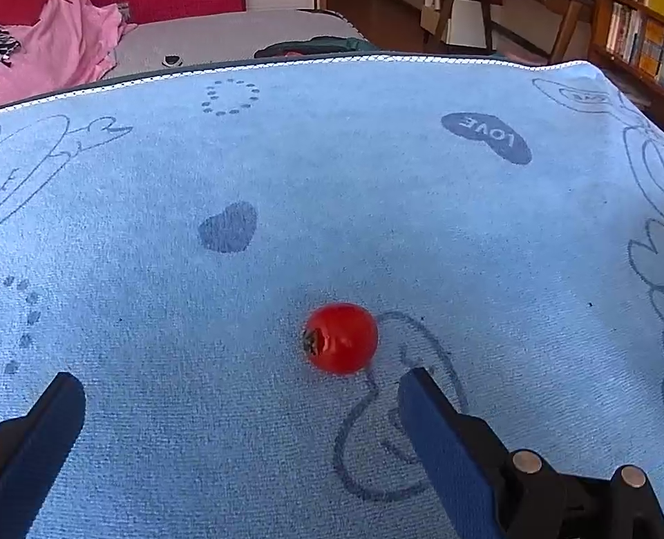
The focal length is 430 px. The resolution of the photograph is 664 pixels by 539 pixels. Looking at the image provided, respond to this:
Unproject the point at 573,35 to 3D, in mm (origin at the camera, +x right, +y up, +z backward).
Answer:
(1169, 1016, -1501)

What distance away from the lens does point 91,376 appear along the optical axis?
151 mm

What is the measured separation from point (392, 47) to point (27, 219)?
2.979 meters

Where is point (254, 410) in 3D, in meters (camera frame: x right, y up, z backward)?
(-0.028, -0.054, -0.155)

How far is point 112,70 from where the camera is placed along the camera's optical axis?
50.08 inches

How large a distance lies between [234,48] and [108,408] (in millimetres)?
1557

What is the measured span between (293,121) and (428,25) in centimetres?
295.7

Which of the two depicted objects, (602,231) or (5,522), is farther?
(602,231)

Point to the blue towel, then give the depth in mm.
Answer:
[177, 230], 210 mm

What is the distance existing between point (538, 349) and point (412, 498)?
9.4cm

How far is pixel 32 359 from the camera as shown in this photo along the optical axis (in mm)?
149

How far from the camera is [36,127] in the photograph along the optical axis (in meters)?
0.277

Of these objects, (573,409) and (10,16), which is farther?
(10,16)

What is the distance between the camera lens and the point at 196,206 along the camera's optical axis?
0.224 m

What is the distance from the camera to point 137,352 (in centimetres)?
16.2

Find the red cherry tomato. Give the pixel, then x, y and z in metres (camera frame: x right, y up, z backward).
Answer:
[340, 337], at (0.004, -0.025, -0.158)

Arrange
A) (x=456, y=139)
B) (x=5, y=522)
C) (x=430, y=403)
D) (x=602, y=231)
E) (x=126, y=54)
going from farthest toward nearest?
(x=126, y=54) > (x=456, y=139) > (x=602, y=231) > (x=430, y=403) > (x=5, y=522)

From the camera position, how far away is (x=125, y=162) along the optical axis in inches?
9.71

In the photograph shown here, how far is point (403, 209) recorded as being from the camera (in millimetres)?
240
